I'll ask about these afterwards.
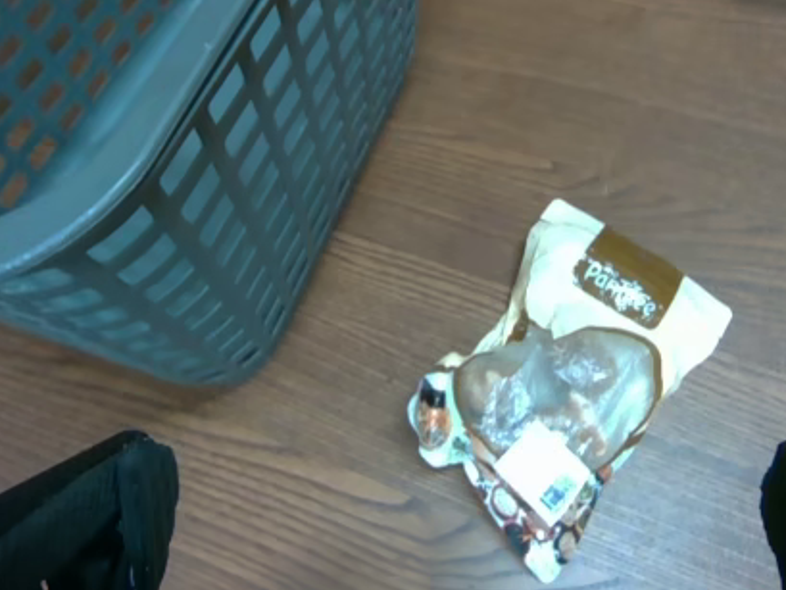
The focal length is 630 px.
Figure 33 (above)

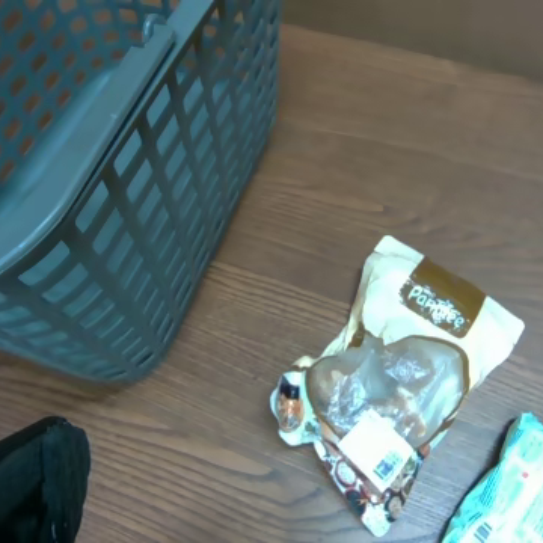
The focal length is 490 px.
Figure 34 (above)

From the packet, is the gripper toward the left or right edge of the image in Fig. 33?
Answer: left
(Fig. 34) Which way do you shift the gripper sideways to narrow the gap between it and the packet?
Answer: right
